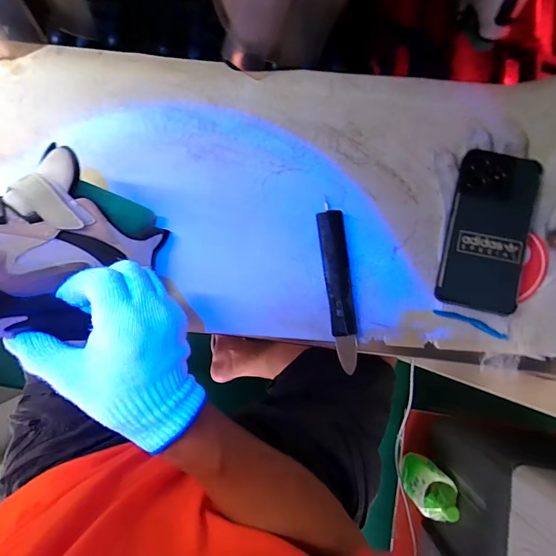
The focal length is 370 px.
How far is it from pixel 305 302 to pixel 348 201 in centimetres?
12.1

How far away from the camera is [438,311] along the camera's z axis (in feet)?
1.274

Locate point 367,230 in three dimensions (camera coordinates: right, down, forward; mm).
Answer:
(97, -51, 401)

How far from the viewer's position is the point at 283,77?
40.4cm

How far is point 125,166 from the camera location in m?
0.403

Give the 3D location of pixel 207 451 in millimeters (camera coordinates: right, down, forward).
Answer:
(-58, 144, 307)

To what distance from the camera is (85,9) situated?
39.2cm

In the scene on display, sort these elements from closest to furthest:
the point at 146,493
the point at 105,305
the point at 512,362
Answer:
the point at 105,305, the point at 146,493, the point at 512,362

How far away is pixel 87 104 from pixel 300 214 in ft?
0.869

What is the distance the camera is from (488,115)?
393 mm

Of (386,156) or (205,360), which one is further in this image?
(205,360)

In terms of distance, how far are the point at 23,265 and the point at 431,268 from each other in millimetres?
372

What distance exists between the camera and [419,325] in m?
0.388

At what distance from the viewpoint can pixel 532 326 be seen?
0.358 meters

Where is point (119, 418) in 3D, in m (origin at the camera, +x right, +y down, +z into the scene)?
(-0.118, 0.105, 0.276)

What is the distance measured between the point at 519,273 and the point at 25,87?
55.8 cm

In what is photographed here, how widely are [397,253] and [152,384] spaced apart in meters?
0.274

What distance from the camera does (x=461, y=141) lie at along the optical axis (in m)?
0.401

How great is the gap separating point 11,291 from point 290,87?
33.0 centimetres

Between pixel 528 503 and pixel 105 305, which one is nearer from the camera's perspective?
pixel 105 305

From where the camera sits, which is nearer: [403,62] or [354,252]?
[354,252]

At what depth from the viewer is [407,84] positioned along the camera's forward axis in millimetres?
402

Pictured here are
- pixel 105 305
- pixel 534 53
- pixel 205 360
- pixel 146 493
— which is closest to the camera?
pixel 105 305
